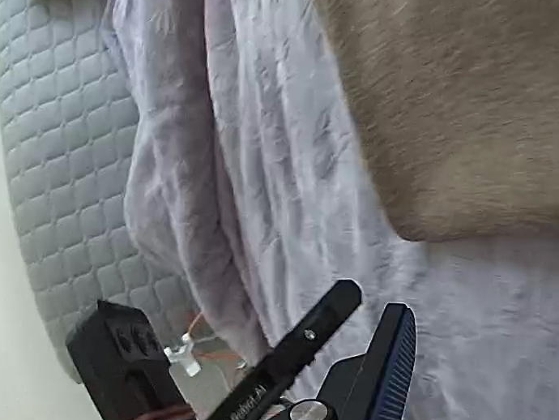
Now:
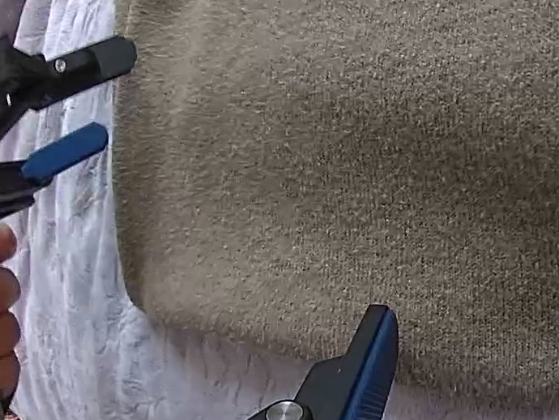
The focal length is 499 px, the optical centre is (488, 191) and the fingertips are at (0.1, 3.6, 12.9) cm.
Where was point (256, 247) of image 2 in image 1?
[543, 108]
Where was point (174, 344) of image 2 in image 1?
[453, 266]
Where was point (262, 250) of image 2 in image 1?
[552, 108]
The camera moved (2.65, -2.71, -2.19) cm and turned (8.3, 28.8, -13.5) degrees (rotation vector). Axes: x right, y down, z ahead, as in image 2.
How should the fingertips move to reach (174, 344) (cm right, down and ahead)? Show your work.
Same point in image 1: (453, 266)
Lens distortion: too large to triangulate
Depth by eye ≈ 19.1 cm
Right of the camera ≈ -14.6 cm
Down from the camera ≈ 7.1 cm
From the fingertips = (right, down, depth) - fingertips = (-14.6, 7.1, 19.1) - (0.1, 3.6, 12.9) = (-14.7, 3.5, 6.2) cm
Between the fingers? no
